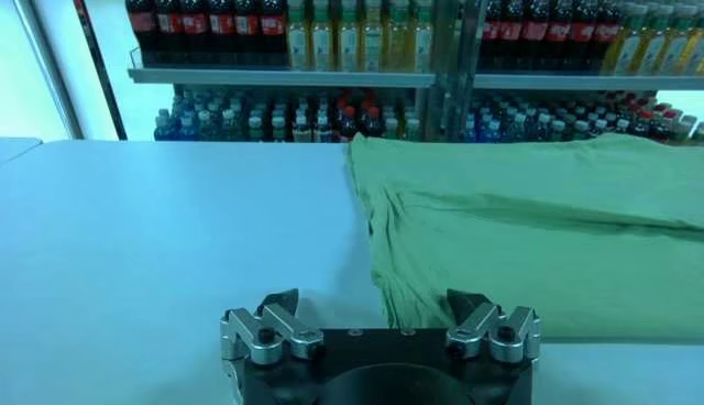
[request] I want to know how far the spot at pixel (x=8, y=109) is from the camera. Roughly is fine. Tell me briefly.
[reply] About 1.6 m from the camera.
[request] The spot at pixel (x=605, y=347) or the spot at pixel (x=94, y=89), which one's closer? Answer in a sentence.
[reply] The spot at pixel (x=605, y=347) is closer.
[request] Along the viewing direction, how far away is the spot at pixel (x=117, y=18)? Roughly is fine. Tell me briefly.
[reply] 1.4 m.
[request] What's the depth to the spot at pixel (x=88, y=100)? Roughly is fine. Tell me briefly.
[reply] 1.6 m or so.
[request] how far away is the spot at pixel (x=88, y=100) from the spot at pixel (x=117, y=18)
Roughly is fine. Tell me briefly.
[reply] ~0.4 m
